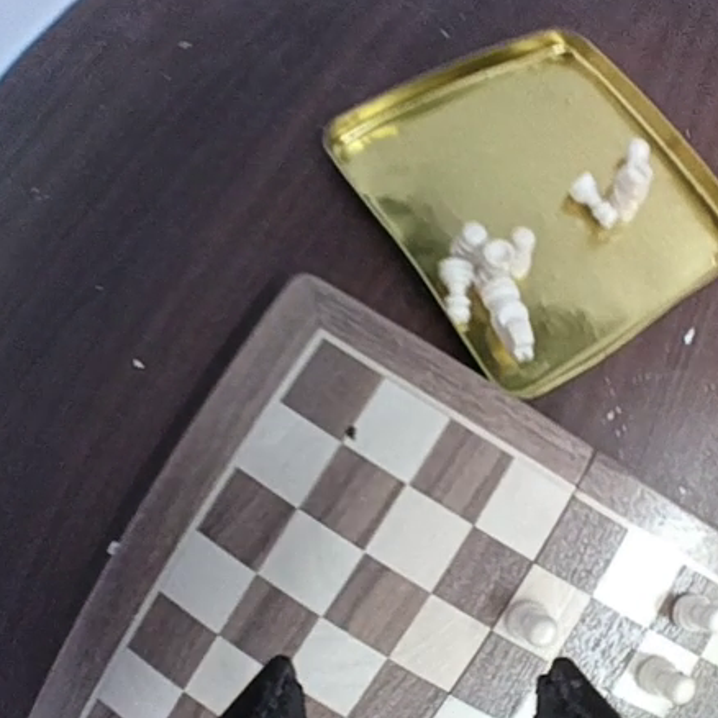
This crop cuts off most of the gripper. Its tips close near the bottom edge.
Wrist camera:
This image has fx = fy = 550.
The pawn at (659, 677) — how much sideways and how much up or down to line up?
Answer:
Right by 93 mm, down by 86 mm.
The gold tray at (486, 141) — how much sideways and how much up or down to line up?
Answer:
Right by 34 mm, up by 100 mm.
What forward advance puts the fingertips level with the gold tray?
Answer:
243 mm.
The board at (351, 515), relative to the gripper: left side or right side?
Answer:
Left.
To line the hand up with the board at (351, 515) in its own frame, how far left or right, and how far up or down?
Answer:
Left by 26 mm, down by 38 mm.
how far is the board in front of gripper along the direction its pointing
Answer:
106 mm.
